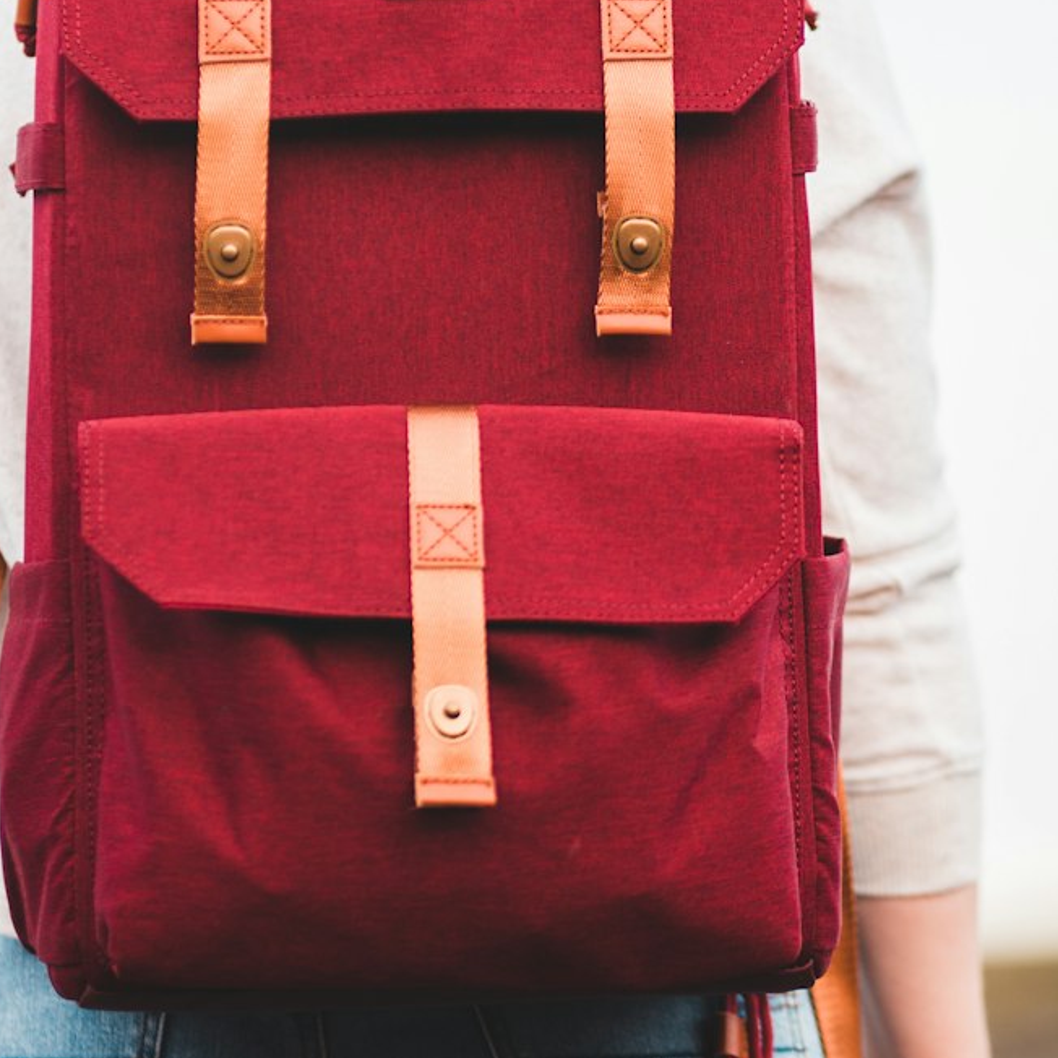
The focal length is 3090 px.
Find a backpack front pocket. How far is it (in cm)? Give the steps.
Pixel: (336, 706)
Edges: (88, 706), (795, 698)
Size in pixels = sqrt((795 - 88)^2 + (706 - 698)^2) = 707 px
True size ≈ 24.1 cm
Depth = focal length * true size / size in pixels = 3090 * 24.1 / 707 = 105.3 cm
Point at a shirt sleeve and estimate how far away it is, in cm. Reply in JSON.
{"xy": [888, 453], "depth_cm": 123.1}
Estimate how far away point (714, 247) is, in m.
1.102
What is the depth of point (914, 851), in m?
1.257
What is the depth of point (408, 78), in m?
1.090
